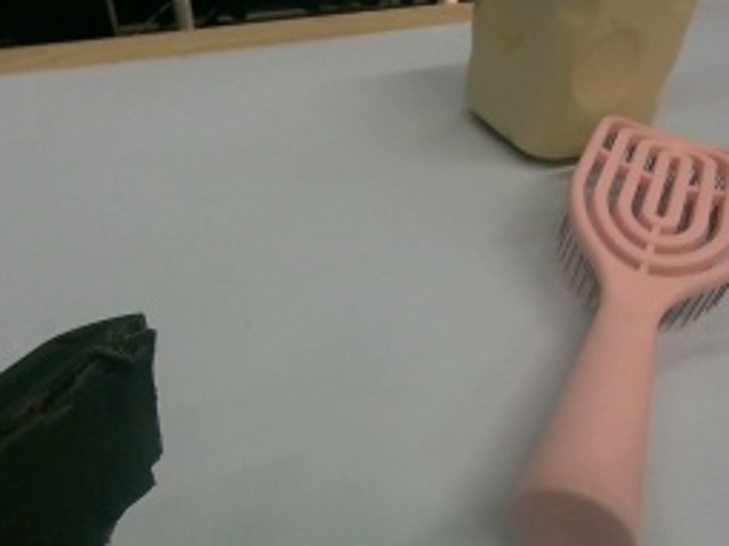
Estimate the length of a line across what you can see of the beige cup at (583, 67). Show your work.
Real span: about 9.7 cm
Opposite edges: (470, 67), (670, 67)
Span in the image = 670 - 470 = 200 px
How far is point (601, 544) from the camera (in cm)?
14.9
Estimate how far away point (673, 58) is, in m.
0.296
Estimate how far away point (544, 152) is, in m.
0.308
